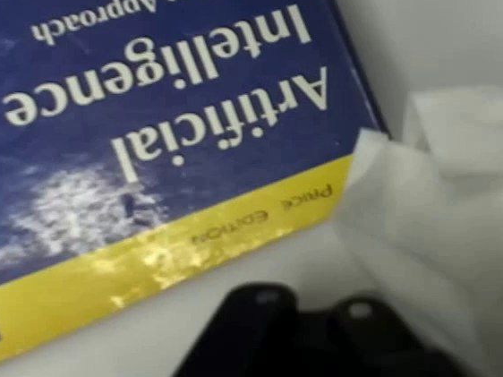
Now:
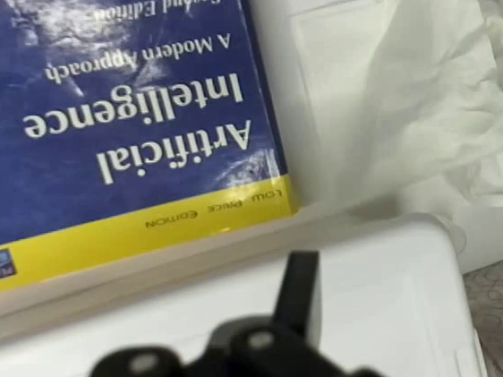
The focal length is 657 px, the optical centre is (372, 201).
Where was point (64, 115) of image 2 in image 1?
[62, 89]
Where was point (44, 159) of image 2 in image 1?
[35, 158]
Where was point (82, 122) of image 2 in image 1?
[88, 96]
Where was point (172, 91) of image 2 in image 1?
[210, 39]
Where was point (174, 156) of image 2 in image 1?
[223, 131]
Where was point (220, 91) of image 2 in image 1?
[278, 31]
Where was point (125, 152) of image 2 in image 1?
[153, 133]
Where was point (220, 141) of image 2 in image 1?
[288, 102]
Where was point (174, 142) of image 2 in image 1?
[221, 111]
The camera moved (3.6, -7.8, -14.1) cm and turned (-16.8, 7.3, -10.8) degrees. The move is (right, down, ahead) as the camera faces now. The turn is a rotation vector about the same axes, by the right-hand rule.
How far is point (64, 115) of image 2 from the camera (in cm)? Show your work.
In image 1: (62, 89)
Lens distortion: small
Without the rotation = (62, 89) rotated by (16.8, -7.3, 10.8) degrees = (-41, -223)
Parallax in y = -223 - 115 = -338 px
Pixels from centre = -223 - 201 = -424 px
Depth = (focal length * move down - pixels from centre * move ahead) / parallax = (657 * (-7.8) - (-424) * (-14.1)) / (-338) = (-5124.6 - 5978.4) / (-338) = -11103 / (-338) = 32.8 cm
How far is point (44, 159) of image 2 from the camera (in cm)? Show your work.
In image 1: (35, 158)
Lens distortion: small
Without the rotation = (35, 158) rotated by (16.8, -7.3, 10.8) degrees = (-77, -141)
Parallax in y = -141 - 159 = -300 px
Pixels from centre = -141 - 201 = -342 px
Depth = (focal length * move down - pixels from centre * move ahead) / parallax = (657 * (-7.8) - (-342) * (-14.1)) / (-300) = (-5124.6 - 4822.2) / (-300) = -9946.8 / (-300) = 33.2 cm
